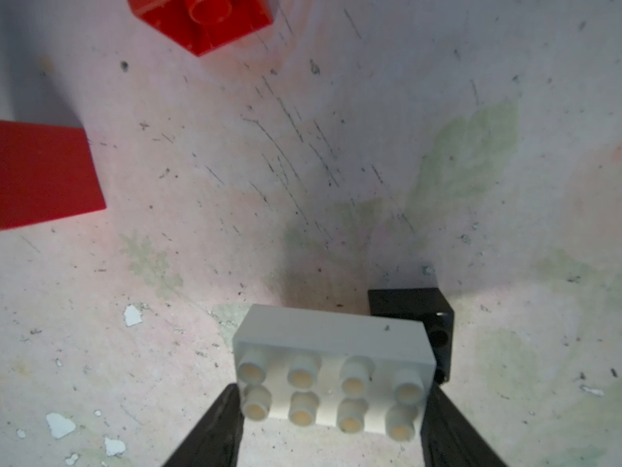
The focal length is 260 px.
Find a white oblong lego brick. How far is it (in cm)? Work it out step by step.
Location: (256, 402)
Opposite edges: (252, 419), (261, 386)
Size in pixels = sqrt((261 - 252)^2 + (419 - 386)^2) = 34 px
True size: about 1.1 cm
Depth = focal length * true size / size in pixels = 260 * 1.1 / 34 = 8.4 cm
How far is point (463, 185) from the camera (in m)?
0.104
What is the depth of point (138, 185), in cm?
11.6
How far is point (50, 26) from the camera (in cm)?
10.2
